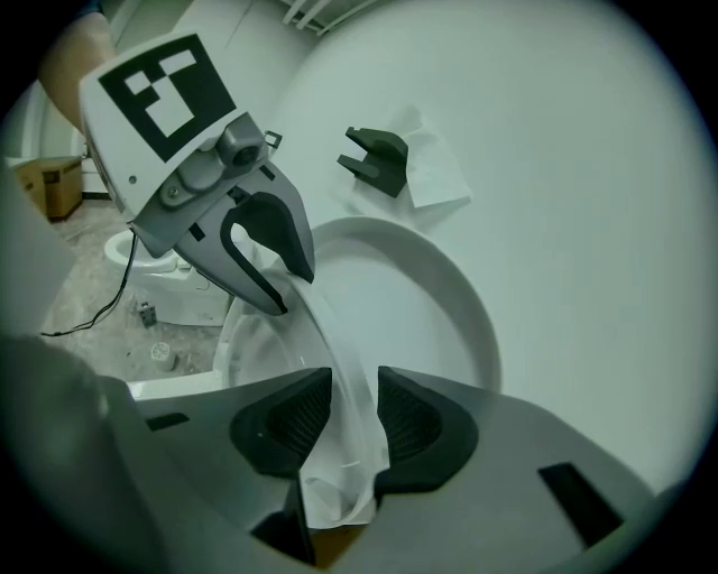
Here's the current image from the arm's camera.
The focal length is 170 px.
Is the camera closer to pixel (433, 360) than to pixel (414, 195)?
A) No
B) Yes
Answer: B
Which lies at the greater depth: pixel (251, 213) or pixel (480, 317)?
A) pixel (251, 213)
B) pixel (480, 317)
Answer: A
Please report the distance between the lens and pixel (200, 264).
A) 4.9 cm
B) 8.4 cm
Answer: B
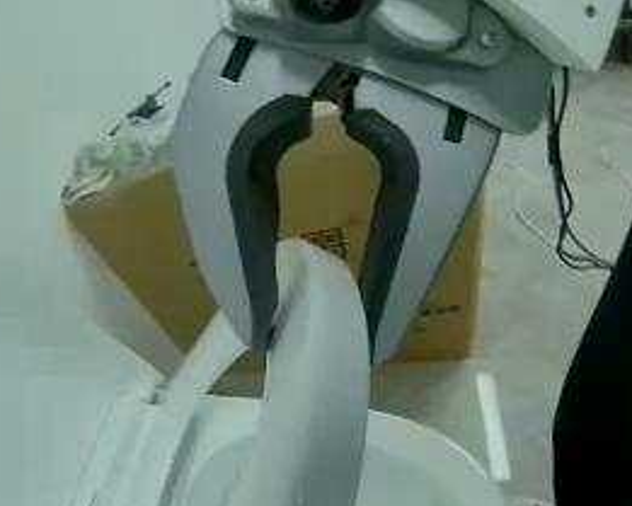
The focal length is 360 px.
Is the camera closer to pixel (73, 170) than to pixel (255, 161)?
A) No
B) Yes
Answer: A
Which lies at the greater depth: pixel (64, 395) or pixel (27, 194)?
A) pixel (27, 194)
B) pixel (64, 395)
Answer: A
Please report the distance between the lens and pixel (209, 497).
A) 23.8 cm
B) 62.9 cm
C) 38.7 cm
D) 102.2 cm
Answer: C
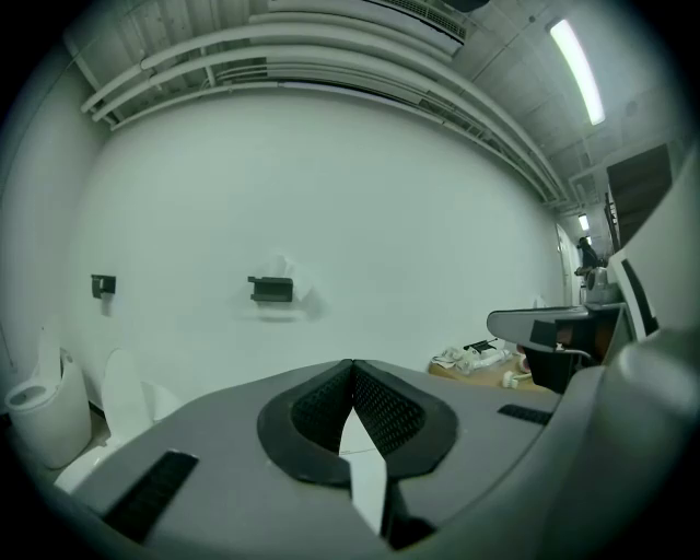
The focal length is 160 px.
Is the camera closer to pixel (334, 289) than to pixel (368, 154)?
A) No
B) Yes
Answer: B
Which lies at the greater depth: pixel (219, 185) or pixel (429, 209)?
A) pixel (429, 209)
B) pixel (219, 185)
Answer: A
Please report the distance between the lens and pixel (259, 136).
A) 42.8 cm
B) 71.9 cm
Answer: B
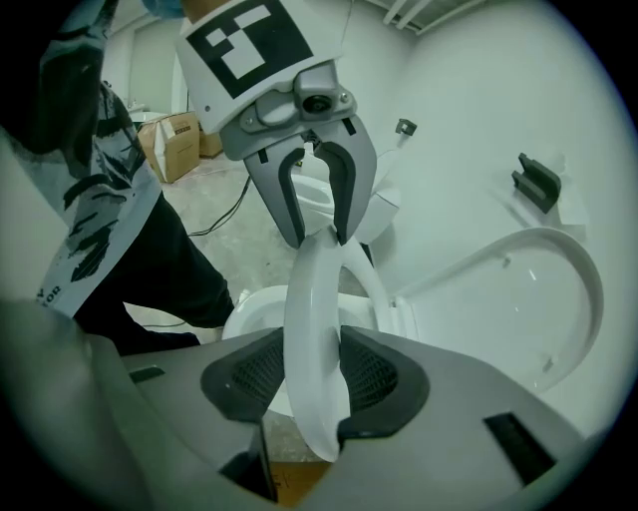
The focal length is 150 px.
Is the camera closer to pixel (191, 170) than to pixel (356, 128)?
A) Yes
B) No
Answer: B
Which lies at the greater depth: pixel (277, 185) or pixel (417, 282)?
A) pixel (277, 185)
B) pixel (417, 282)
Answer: B
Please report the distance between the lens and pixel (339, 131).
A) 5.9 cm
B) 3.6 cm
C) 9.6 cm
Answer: C
